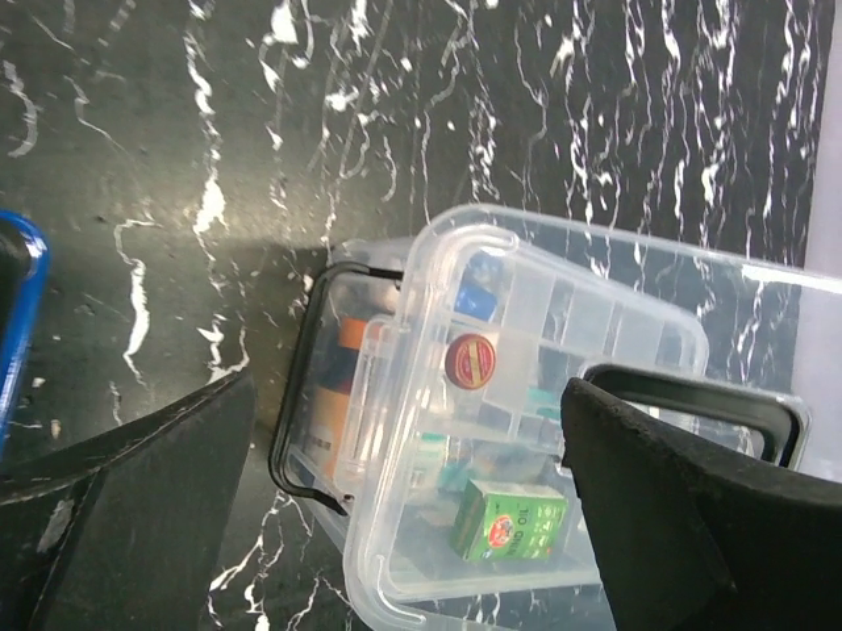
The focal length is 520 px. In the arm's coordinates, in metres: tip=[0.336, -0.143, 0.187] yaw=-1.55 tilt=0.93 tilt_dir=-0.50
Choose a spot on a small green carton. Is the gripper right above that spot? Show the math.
Small green carton: pixel (507, 519)
Where the gripper would land: (243, 325)
Gap right in the image ≈ 0.083 m
Gap up in the image ≈ -0.084 m
Image right, in the arm's axes = (cos(yaw), sin(yaw)) = (cos(-1.55), sin(-1.55)) = (0.021, -1.000)
Image up, in the arm's axes = (-sin(yaw), cos(yaw)) = (1.000, 0.021)
Move = gap right × image right + gap up × image up = 0.083 × (0.021, -1.000) + (-0.084) × (1.000, 0.021) = (-0.082, -0.085) m
Goal = tip + move = (0.336, -0.143) + (-0.082, -0.085) = (0.254, -0.228) m
Length of the move = √((-0.082)² + (-0.085)²) = 0.118 m
Lined up (within 0.02 m)? 0.118 ≥ 0.02, so no
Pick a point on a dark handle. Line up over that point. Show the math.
Dark handle: pixel (729, 404)
Where the gripper would land: (243, 325)
Gap right in the image ≈ 0.105 m
Gap up in the image ≈ -0.012 m
Image right, in the arm's axes = (cos(yaw), sin(yaw)) = (cos(-1.55), sin(-1.55)) = (0.021, -1.000)
Image up, in the arm's axes = (-sin(yaw), cos(yaw)) = (1.000, 0.021)
Move = gap right × image right + gap up × image up = 0.105 × (0.021, -1.000) + (-0.012) × (1.000, 0.021) = (-0.010, -0.105) m
Goal = tip + move = (0.336, -0.143) + (-0.010, -0.105) = (0.326, -0.248) m
Length of the move = √((-0.010)² + (-0.105)²) = 0.105 m
Lined up to begin with (within 0.02 m)? 0.105 ≥ 0.02, so no
